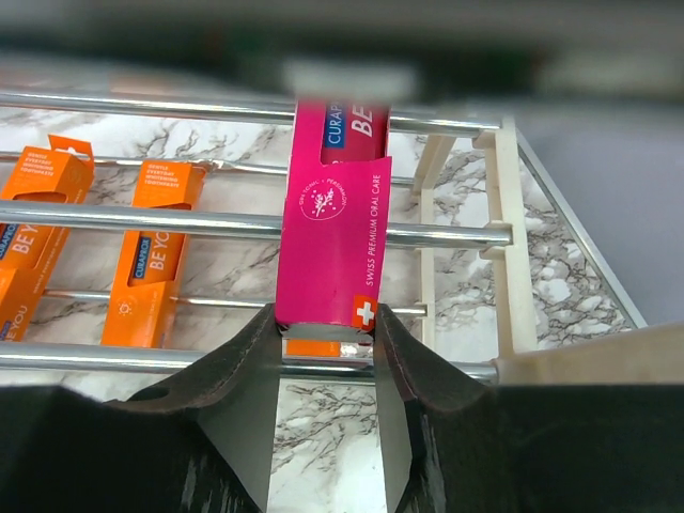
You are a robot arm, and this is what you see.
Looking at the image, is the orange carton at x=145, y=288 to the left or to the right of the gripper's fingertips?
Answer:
Left
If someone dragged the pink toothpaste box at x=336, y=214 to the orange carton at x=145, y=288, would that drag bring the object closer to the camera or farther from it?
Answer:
Farther
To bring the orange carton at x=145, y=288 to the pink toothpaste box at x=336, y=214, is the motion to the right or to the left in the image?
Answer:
Right
